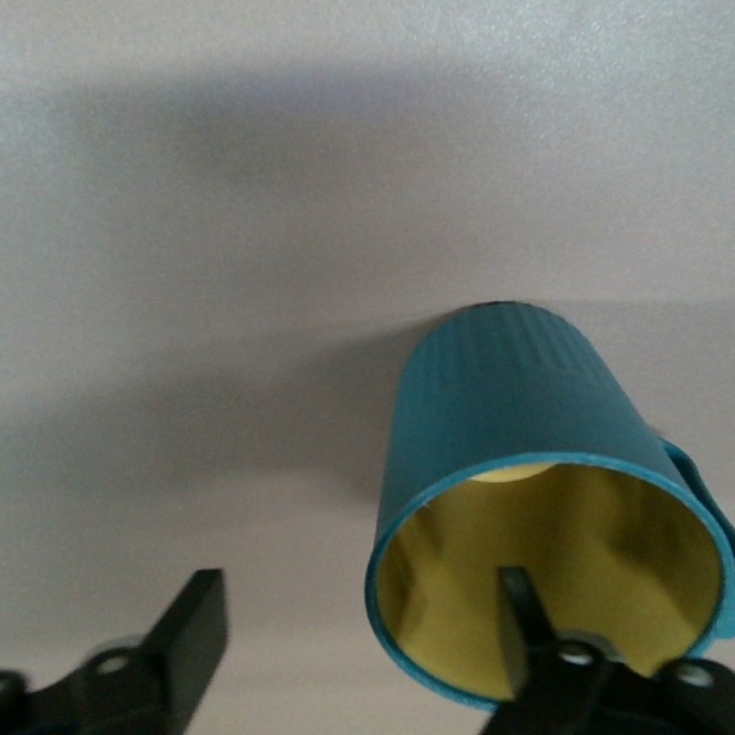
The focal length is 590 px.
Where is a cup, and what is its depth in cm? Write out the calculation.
Location: (521, 414)
Edge pixels: (373, 629), (654, 432)
Apparent size = sqrt((654 - 373)^2 + (629 - 432)^2) = 343 px
Actual size: about 8.4 cm
Distance from the camera = focal length * actual size / apparent size = 590 * 8.4 / 343 = 14.4 cm
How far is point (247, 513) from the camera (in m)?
0.252
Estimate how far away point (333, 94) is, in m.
0.175
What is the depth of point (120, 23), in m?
0.169
